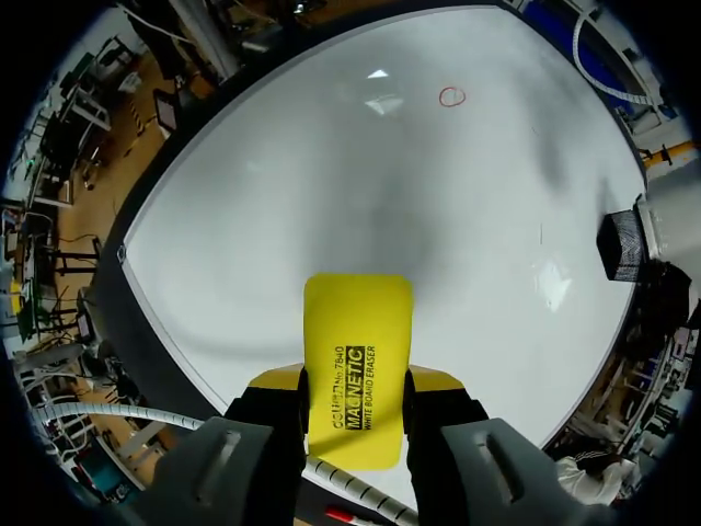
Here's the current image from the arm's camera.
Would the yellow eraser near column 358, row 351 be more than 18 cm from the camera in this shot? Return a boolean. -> False
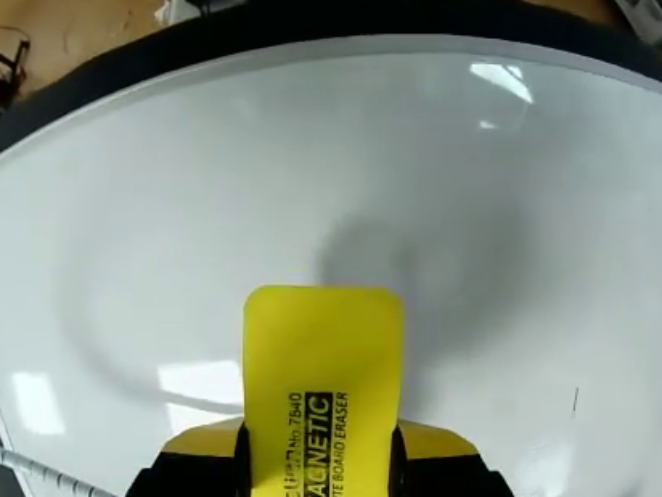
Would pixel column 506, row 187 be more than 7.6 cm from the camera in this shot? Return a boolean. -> True
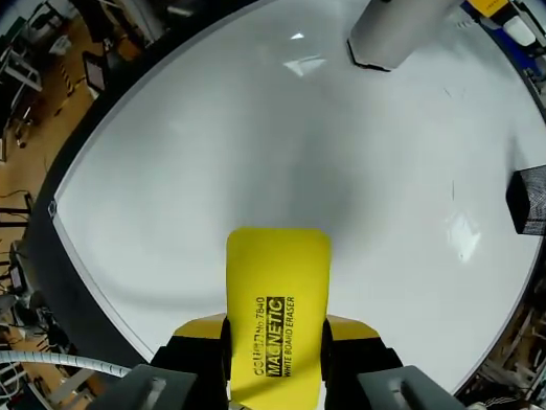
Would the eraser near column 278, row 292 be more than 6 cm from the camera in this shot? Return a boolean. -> True
